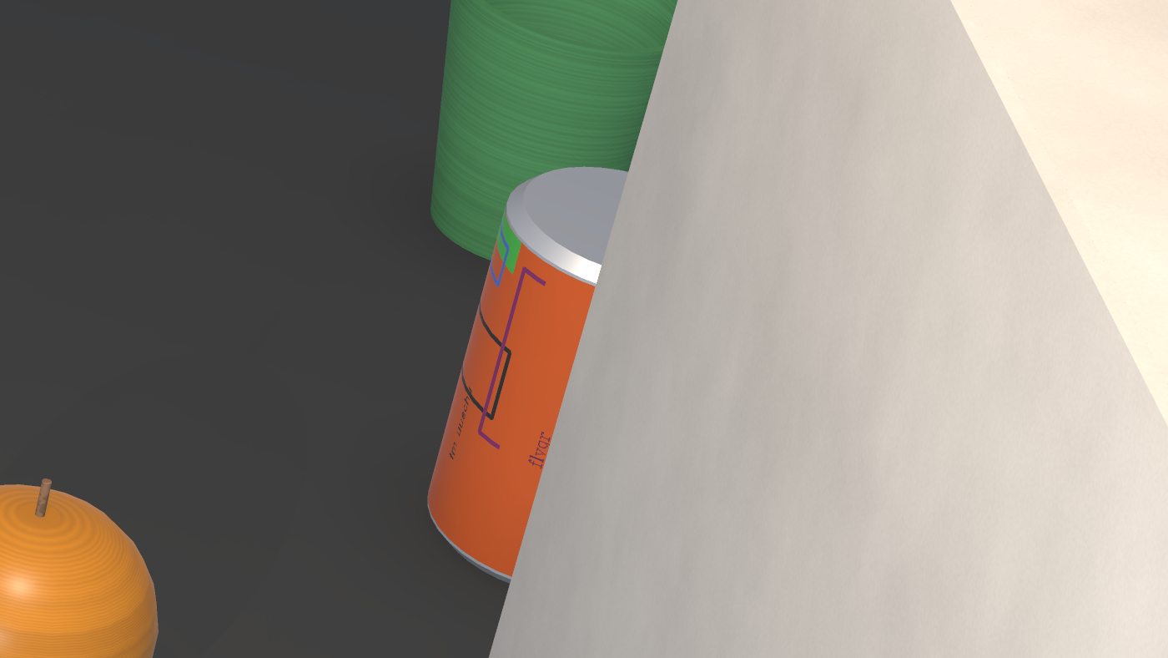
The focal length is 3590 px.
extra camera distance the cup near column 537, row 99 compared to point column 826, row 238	45.9 cm
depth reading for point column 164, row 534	104.5 cm
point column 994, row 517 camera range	62.6 cm
